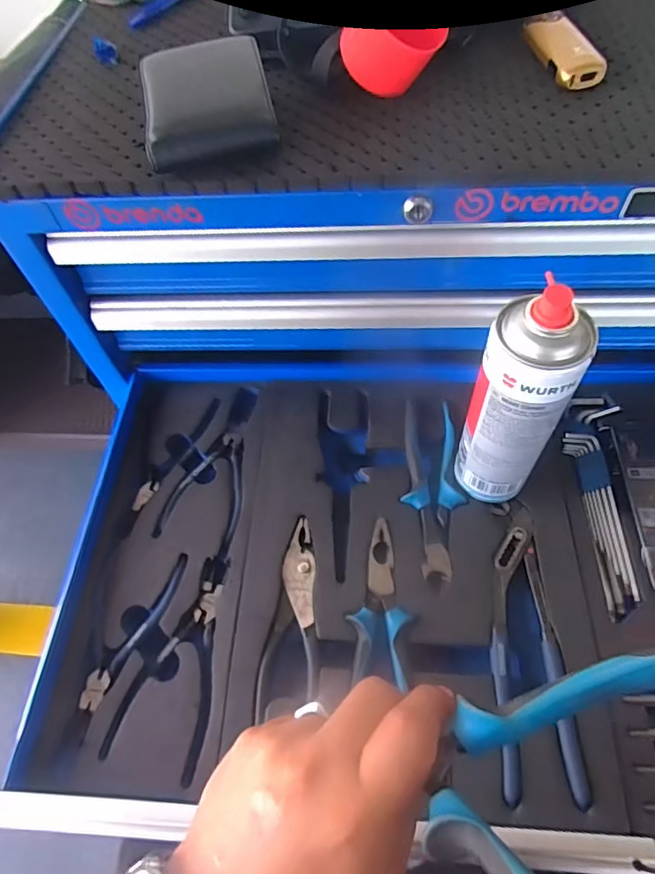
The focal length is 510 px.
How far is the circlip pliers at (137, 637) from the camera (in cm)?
44.3
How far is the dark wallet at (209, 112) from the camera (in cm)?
36.5
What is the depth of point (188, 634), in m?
0.423
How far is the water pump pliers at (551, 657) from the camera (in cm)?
41.6
